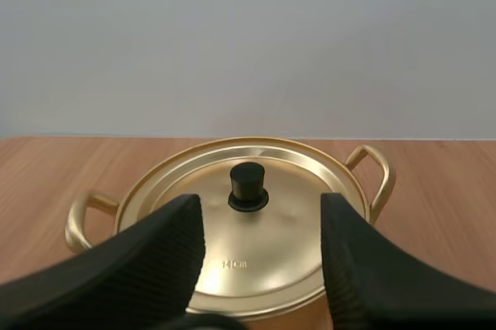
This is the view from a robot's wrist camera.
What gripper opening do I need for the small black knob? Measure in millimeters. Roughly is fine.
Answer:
about 20mm
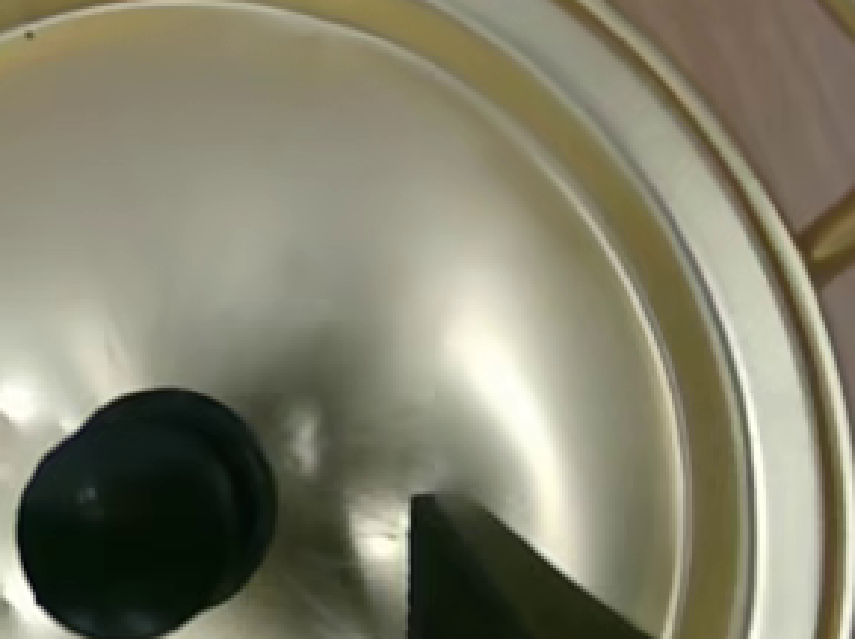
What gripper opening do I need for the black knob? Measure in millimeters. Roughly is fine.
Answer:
about 30mm
